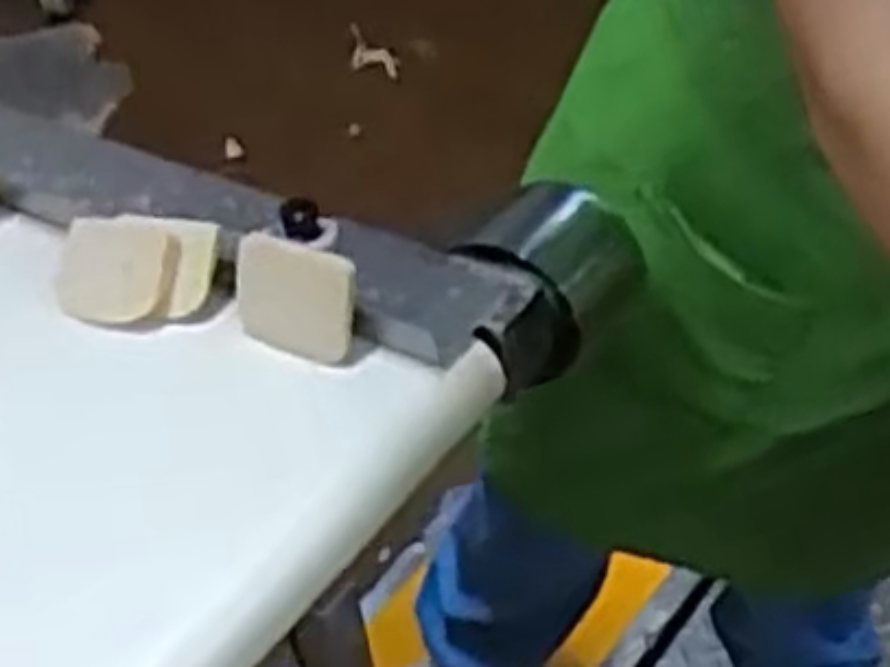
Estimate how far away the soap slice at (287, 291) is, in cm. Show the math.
Opposite edges: (297, 241), (297, 357)
Real span ≈ 6.3 cm
Span in the image = 357 - 241 = 116 px
Focal length ≈ 1510 px
Distance = focal length * real span / span in the image = 1510 * 6.3 / 116 = 82.0 cm
